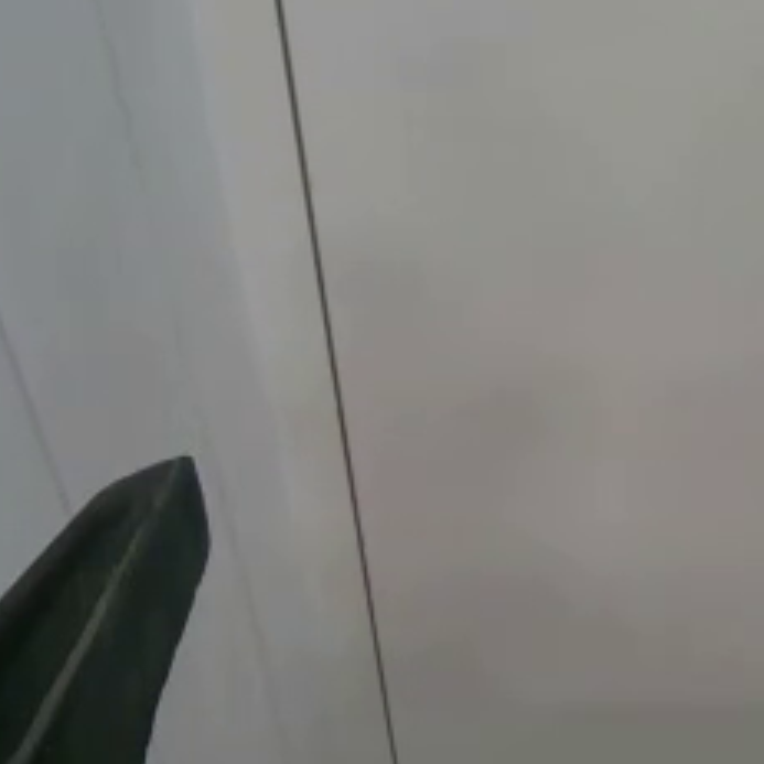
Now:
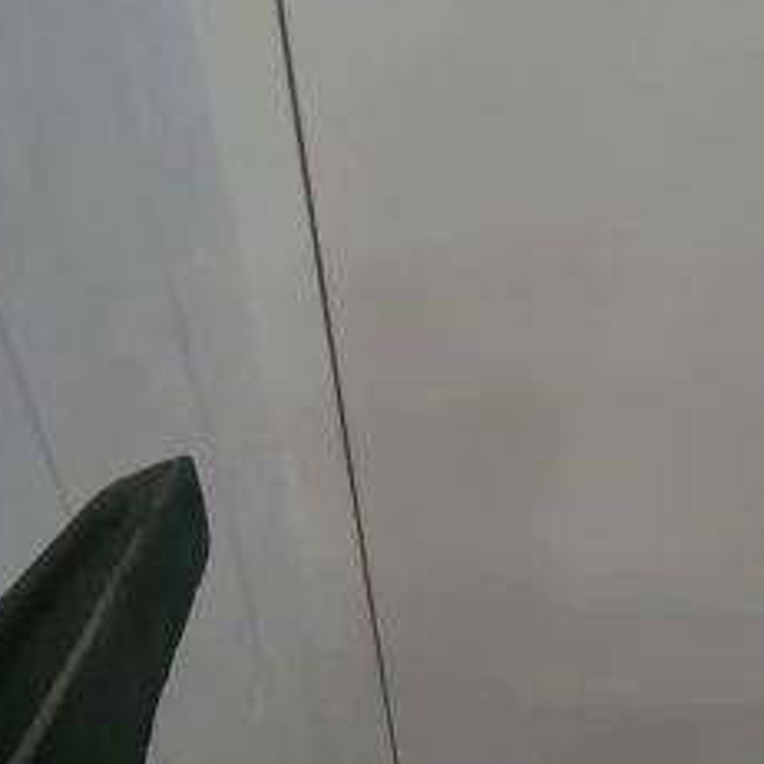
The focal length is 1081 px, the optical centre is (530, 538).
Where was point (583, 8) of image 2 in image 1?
[579, 221]
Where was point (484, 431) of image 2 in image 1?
[490, 561]
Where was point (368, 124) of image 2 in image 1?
[387, 314]
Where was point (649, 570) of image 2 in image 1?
[641, 675]
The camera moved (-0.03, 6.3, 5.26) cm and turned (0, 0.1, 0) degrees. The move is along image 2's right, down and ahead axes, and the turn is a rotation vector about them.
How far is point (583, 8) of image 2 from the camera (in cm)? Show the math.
In image 1: (579, 221)
Lens distortion: small
Without the rotation = (579, 221) rotated by (0, -0.1, 0) degrees = (577, 221)
Shift in y = 221 − 8 = 213 px
Pixels from centre = 221 − 538 = -317 px
Depth = (focal length × move down − pixels from centre × move ahead) / shift = (1081 × 6.3 − (-317) × 5.26) / 213 = (6810.3 − (-1667.42)) / 213 = 8477.72 / 213 = 39.8 cm
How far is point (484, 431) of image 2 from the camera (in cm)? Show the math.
In image 1: (490, 561)
Lens distortion: small
Without the rotation = (490, 561) rotated by (0, -0.1, 0) degrees = (488, 561)
Shift in y = 561 − 431 = 130 px
Pixels from centre = 561 − 538 = 23 px
Depth = (focal length × move down − pixels from centre × move ahead) / shift = (1081 × 6.3 − 23 × 5.26) / 130 = (6810.3 − 120.98) / 130 = 6689.32 / 130 = 51.5 cm
